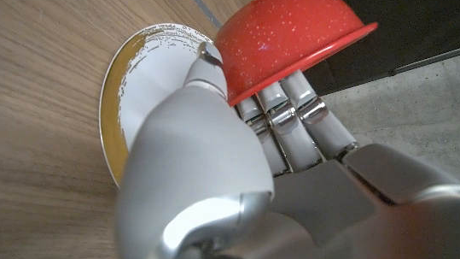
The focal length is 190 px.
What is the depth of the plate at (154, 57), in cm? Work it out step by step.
Real span ≈ 15.9 cm
Edge pixels: (102, 143), (178, 25)
Span in the image = sqrt((178 - 102)^2 + (143 - 25)^2) = 140 px
Depth = focal length * real span / span in the image = 190 * 15.9 / 140 = 21.6 cm
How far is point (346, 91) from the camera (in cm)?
93.0
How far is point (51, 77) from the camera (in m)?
0.152
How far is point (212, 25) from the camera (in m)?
0.331
